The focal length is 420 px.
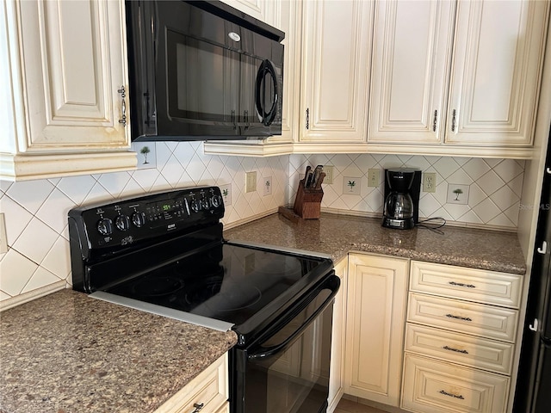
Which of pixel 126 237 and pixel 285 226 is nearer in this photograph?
pixel 126 237

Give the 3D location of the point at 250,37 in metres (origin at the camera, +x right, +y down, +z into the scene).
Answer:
(-0.08, -0.56, 1.40)

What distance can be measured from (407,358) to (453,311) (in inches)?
12.4

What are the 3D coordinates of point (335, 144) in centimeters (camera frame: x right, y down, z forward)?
(30, -31, 209)

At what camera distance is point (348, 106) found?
2.06m

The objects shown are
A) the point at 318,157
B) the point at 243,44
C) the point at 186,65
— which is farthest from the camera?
the point at 318,157

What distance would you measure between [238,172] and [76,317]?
3.77ft

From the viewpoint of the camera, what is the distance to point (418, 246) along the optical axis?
1894 millimetres

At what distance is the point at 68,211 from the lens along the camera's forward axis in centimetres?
129

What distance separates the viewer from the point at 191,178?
1.79 m

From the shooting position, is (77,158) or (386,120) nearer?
(77,158)

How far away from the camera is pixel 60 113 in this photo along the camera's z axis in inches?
35.6

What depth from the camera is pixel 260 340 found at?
1.12 metres

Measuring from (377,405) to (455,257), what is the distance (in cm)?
88

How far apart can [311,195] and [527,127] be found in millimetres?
1050

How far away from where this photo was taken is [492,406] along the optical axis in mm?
1792

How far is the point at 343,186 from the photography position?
8.21 ft

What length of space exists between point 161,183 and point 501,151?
1.45m

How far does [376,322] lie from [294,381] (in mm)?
699

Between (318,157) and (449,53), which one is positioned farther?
(318,157)

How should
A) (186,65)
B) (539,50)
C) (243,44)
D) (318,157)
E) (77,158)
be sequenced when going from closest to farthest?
(77,158) < (186,65) < (243,44) < (539,50) < (318,157)

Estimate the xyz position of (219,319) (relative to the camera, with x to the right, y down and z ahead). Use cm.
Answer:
(-15, 30, 113)

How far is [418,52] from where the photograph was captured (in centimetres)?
193
